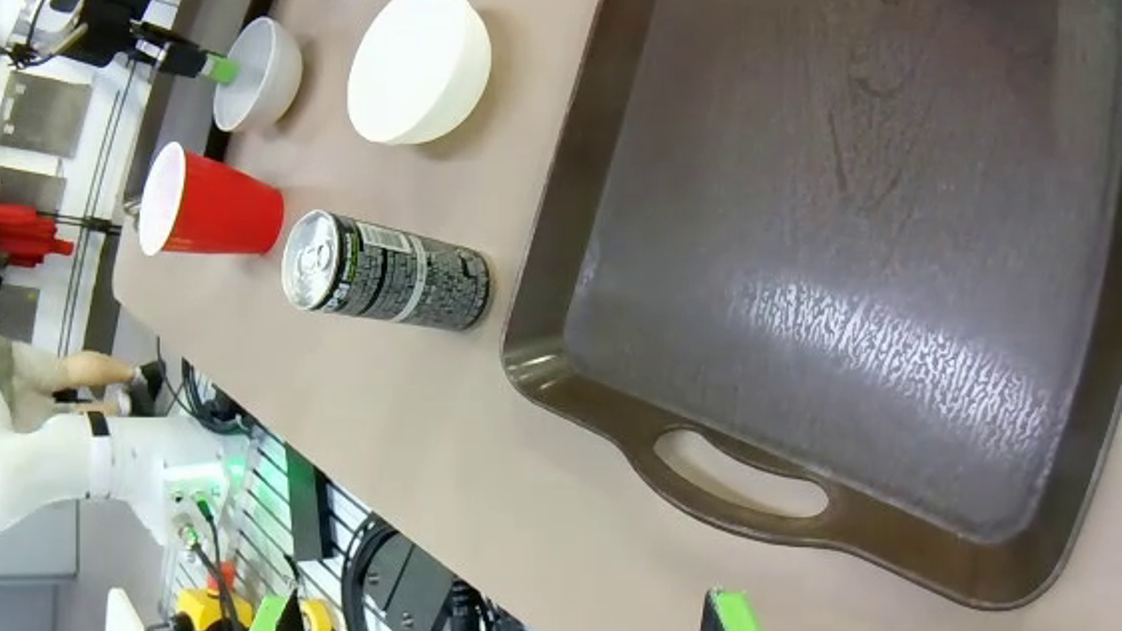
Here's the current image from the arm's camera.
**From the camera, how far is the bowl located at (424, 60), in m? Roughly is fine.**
0.41 m

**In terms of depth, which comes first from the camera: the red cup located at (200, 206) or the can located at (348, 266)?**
the can

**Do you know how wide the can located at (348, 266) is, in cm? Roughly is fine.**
5 cm

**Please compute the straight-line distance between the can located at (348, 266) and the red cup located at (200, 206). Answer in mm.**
271 mm

